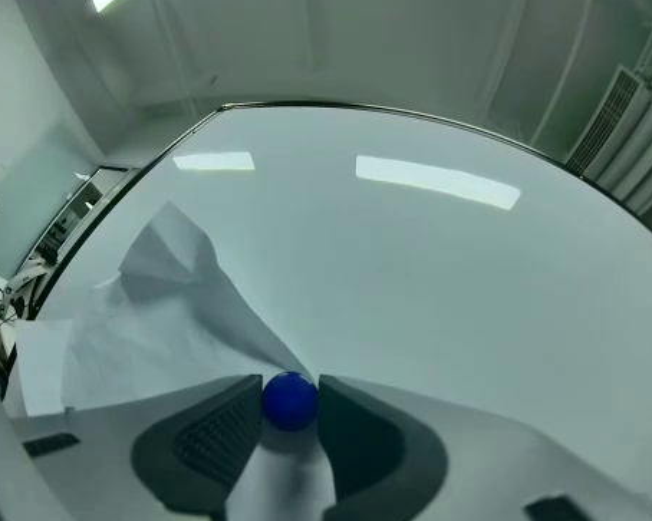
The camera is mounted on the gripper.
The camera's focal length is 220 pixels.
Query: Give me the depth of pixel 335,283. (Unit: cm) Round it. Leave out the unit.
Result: 13
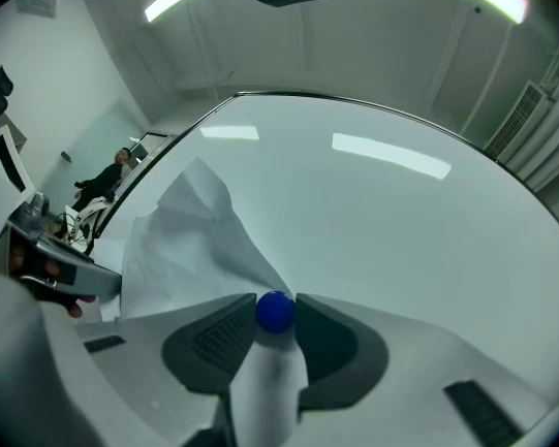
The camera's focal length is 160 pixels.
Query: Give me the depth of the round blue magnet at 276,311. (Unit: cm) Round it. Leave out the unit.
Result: 10
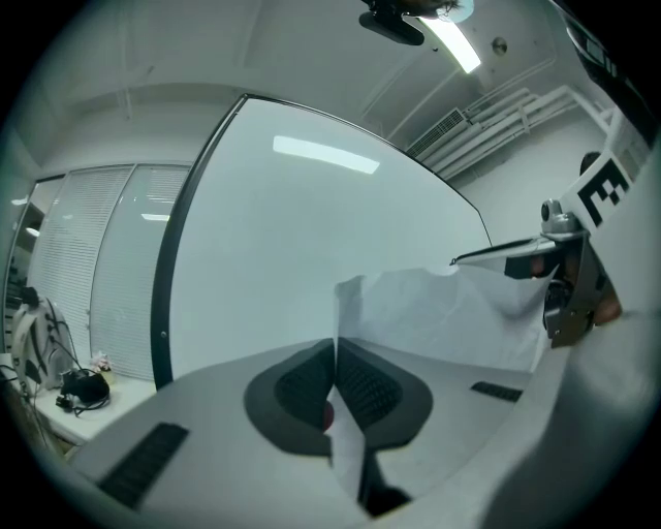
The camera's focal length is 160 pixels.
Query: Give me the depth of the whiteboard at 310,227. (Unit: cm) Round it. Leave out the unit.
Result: 18
